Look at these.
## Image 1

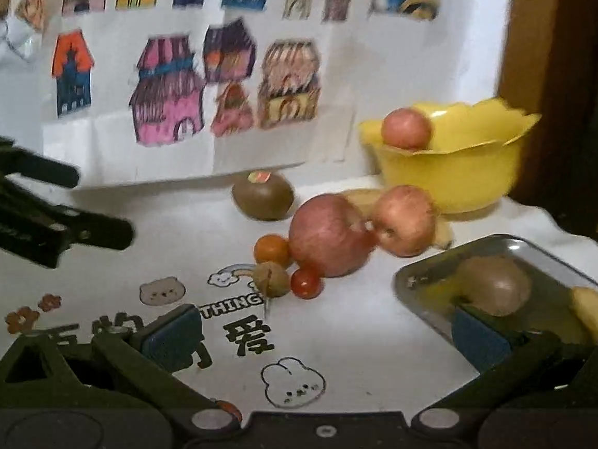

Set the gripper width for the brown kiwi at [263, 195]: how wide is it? 2.6 inches
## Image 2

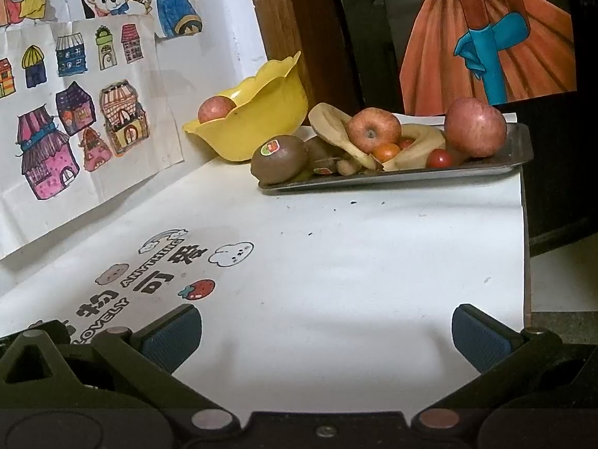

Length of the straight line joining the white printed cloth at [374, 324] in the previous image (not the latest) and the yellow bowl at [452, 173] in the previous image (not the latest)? 7.2 inches
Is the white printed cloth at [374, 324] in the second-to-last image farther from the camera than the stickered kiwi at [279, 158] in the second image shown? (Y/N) N
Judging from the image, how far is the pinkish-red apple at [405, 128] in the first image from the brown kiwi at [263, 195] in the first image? 7.9 inches
